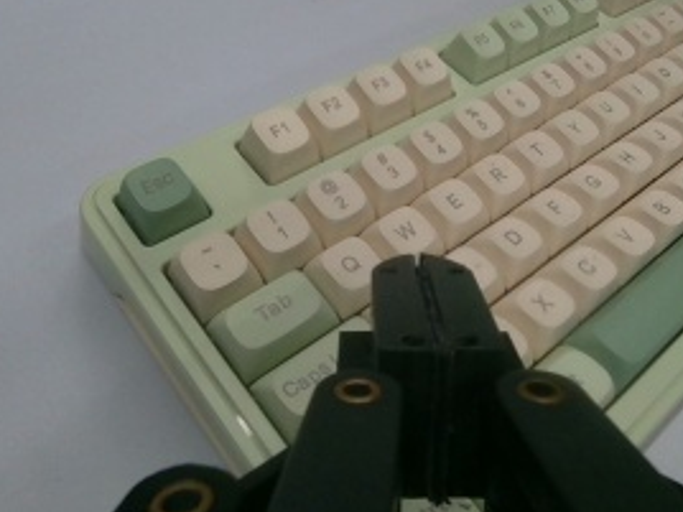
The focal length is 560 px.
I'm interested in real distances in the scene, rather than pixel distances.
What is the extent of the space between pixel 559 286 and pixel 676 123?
92 millimetres

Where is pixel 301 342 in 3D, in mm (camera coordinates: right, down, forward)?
(-9, 21, 132)

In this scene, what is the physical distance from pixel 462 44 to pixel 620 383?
0.12m

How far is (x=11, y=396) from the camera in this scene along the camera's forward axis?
0.15 metres

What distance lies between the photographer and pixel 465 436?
2.90 inches

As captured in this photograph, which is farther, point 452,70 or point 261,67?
point 261,67

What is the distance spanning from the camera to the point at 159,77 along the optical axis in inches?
9.15

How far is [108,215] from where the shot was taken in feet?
0.49

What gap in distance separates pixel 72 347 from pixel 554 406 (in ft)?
0.45

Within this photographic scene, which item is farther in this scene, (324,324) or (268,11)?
(268,11)

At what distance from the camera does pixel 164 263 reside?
0.467 ft

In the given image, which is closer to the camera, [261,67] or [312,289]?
[312,289]

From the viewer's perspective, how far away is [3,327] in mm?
160

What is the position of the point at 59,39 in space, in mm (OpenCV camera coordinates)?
(-121, -93, 244)

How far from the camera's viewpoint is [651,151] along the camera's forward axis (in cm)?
18.0

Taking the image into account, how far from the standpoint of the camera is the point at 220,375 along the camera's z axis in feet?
0.42

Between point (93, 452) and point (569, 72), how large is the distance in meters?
0.19
